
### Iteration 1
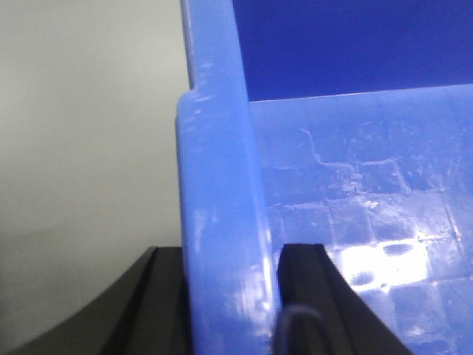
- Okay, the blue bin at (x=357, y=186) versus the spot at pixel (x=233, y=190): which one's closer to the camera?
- Closer: the spot at pixel (x=233, y=190)
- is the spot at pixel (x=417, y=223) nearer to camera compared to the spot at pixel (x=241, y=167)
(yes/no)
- No.
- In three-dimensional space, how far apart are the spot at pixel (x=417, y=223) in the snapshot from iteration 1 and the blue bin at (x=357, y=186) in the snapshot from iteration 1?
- About 5.1 cm, straight-line.

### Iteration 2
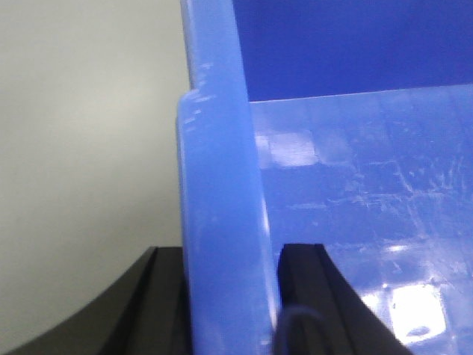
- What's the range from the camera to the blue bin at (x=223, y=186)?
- Its depth is about 8.5 cm.

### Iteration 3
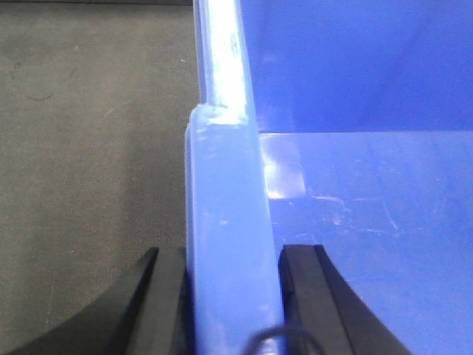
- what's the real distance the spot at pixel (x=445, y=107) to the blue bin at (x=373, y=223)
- I get 11.6 cm.
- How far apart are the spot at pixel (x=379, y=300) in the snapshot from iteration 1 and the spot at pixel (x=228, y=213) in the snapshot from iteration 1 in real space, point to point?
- Just about 21.4 cm.
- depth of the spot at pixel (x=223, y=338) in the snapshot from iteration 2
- 7.4 cm.
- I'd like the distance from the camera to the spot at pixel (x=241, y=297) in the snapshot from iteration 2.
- 7.7 cm.
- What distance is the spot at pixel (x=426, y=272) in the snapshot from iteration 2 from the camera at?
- The camera is 26.8 cm from the spot at pixel (x=426, y=272) in the snapshot from iteration 2.
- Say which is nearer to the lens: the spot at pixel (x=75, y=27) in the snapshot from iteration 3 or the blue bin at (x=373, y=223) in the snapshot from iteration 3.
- The blue bin at (x=373, y=223) in the snapshot from iteration 3 is nearer.
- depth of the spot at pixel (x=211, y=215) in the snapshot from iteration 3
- The depth is 9.9 cm.
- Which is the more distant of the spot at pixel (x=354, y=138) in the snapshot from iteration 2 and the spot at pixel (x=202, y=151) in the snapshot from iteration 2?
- The spot at pixel (x=354, y=138) in the snapshot from iteration 2 is farther.
